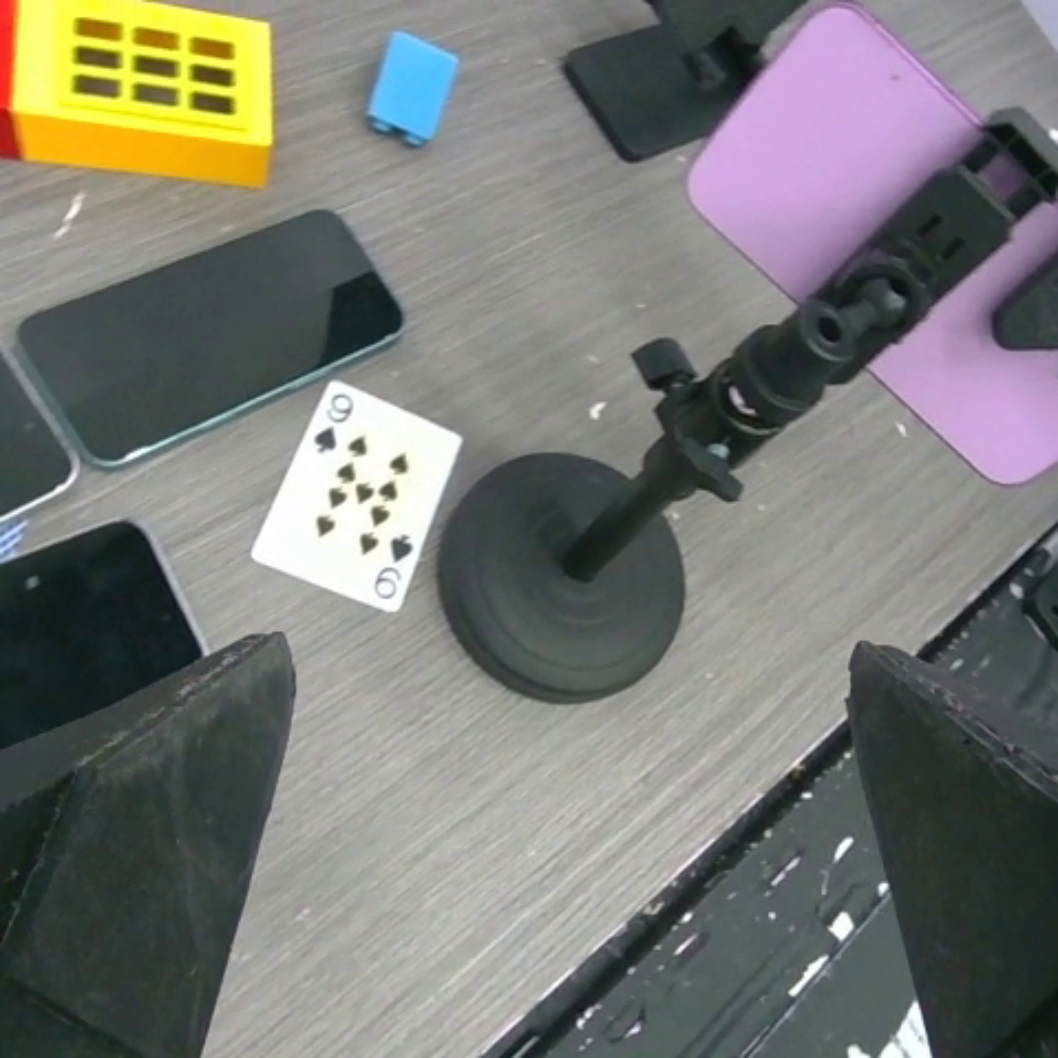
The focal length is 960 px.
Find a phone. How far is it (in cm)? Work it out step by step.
Position in the image: (171, 352)
Opposite edges: (50, 401), (376, 271)
Apparent size = √((376 − 50)² + (401 − 271)²) = 351 px
True size ≈ 14.5 cm
Depth = focal length × true size / apparent size = 960 × 14.5 / 351 = 39.7 cm
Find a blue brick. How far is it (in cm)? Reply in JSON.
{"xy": [416, 67], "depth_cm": 44.4}
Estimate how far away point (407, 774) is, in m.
0.38
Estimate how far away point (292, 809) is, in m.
0.36
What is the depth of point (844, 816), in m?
0.45
